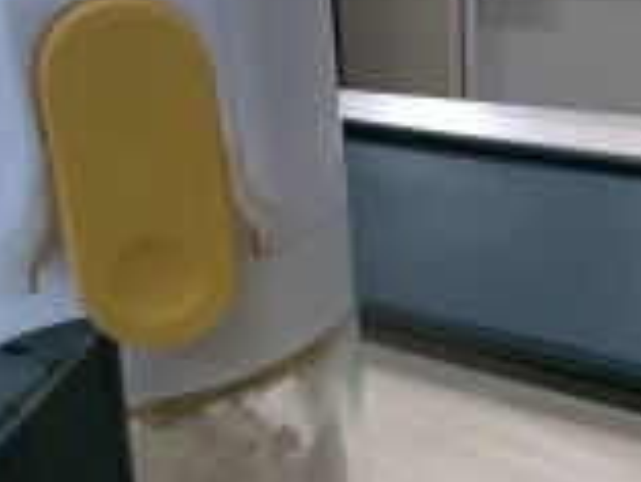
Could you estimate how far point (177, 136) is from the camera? It's 109mm away.
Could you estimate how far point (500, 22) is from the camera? It's 1739mm away.
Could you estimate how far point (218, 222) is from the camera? It's 113mm away.
